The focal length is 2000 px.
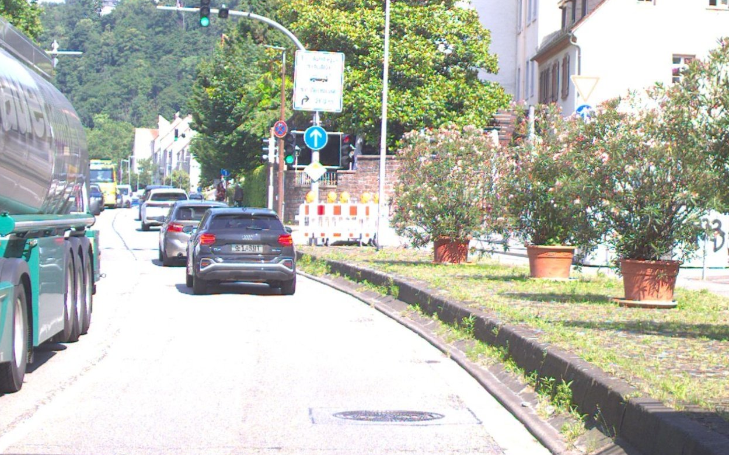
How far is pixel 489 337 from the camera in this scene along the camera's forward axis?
22.2 meters

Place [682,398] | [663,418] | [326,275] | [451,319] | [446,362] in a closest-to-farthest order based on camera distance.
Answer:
[663,418]
[682,398]
[446,362]
[451,319]
[326,275]

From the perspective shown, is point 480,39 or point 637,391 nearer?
point 637,391

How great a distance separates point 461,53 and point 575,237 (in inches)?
1633

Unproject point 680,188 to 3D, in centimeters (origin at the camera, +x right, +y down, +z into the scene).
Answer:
(396, -49, 2501)

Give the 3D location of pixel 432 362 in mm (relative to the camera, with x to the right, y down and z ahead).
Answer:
(702, 1381, 20539)

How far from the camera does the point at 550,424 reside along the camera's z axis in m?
14.4

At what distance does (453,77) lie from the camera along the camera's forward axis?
7269cm

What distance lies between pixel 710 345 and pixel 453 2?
56274 mm

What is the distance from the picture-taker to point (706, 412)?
11567 mm

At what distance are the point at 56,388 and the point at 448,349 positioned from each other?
6153 millimetres

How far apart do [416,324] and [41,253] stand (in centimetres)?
903

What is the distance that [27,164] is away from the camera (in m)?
18.0

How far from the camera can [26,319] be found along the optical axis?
16370mm

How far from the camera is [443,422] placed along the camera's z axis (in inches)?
591

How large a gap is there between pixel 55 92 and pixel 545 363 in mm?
5989

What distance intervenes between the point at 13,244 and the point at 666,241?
1123cm

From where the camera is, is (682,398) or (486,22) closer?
(682,398)

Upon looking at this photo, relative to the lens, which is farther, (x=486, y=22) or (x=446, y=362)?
(x=486, y=22)

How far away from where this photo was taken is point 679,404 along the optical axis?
12.2m

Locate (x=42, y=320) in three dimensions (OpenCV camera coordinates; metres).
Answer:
(-2.82, 0.81, 17.54)

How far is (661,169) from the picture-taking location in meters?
25.1

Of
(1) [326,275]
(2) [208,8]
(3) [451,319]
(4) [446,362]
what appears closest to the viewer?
(4) [446,362]
